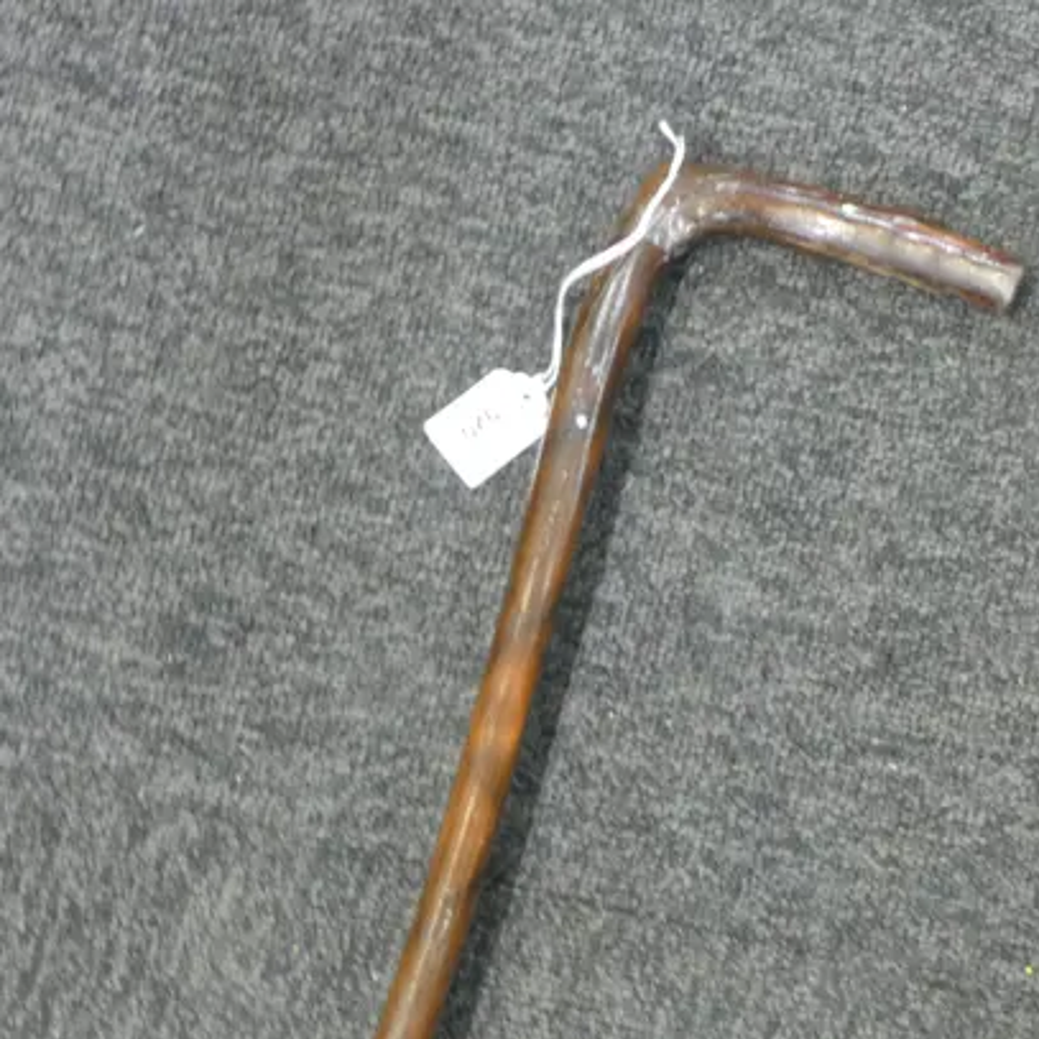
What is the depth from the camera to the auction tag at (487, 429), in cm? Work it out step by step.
Edges: (440, 457), (544, 375)
Actual span across the line of sight ≈ 4.5 cm
Apparent span = sqrt((544 - 440)^2 + (457 - 375)^2) = 132 px
Focal length ≈ 4310 px
Depth = focal length * actual span / apparent span = 4310 * 4.5 / 132 = 146.9 cm
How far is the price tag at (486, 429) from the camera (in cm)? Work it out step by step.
Edges: (440, 457), (544, 375)
Actual span across the line of sight ≈ 4.5 cm
Apparent span = sqrt((544 - 440)^2 + (457 - 375)^2) = 132 px
Depth = focal length * actual span / apparent span = 4310 * 4.5 / 132 = 146.9 cm
